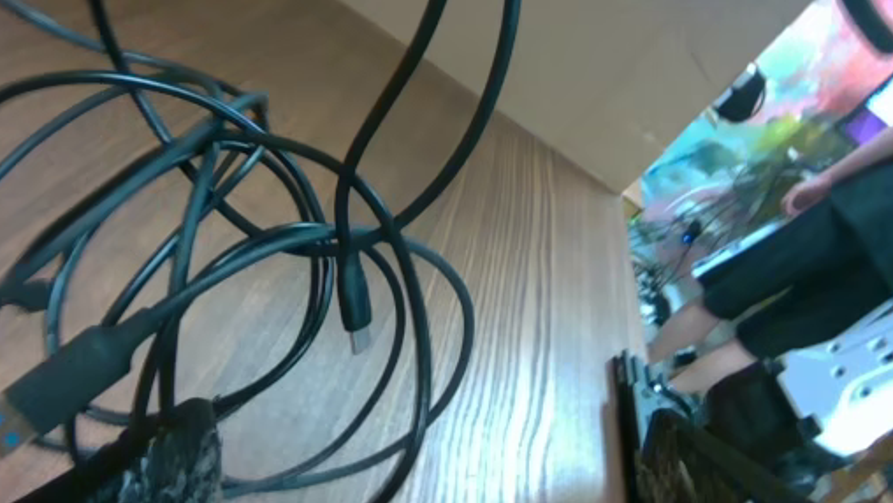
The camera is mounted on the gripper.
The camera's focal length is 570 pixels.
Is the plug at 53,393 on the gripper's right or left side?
Left
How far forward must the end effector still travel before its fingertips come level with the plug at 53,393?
~0.013 metres
